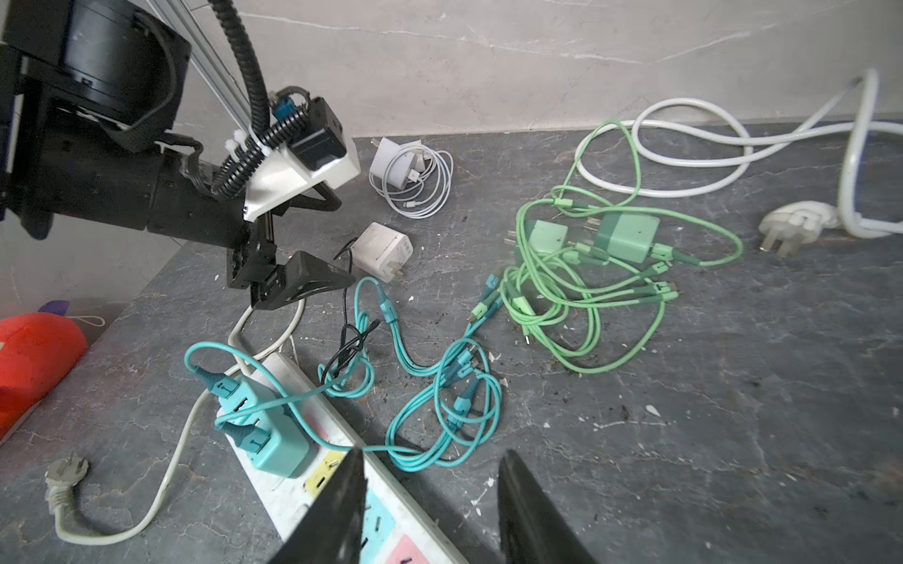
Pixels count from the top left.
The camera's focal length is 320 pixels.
(1) If the white adapter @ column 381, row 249 and the white power strip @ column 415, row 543 were slid sideways until both sat on one line of sight from the camera, which would block the view of the other, the white power strip or the white adapter?
Solution: The white power strip.
(2) Going from the top of the image toward the bottom, which do you get to later: the white power strip or the white adapter?
Solution: The white power strip.
(3) If a photographer sorted just the white adapter and the white power strip into near and far layers, would the white power strip go in the background or the foreground?
Solution: The foreground.
